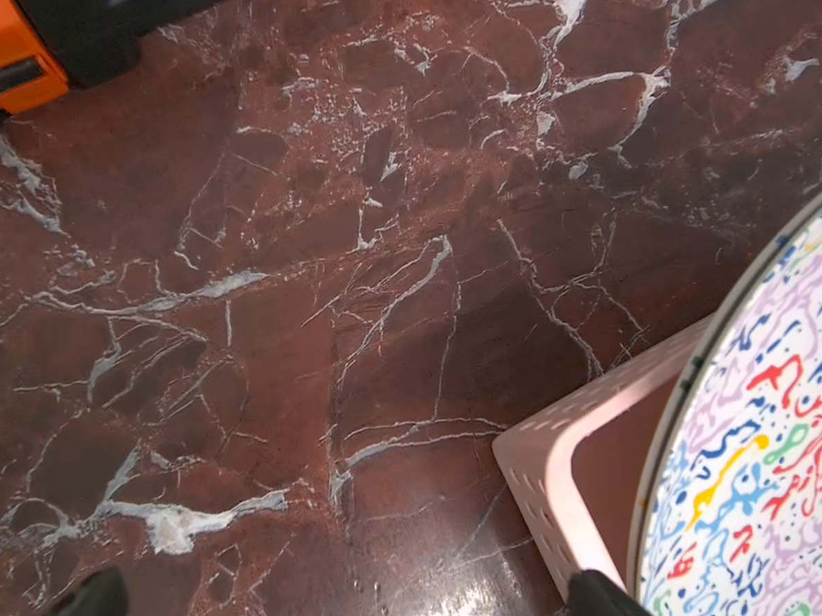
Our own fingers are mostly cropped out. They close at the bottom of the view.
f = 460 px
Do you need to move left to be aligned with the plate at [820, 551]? no
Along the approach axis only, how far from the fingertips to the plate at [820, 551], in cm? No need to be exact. approx. 7 centimeters
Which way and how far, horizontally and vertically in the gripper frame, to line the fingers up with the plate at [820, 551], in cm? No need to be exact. 20 centimeters to the right, 8 centimeters down
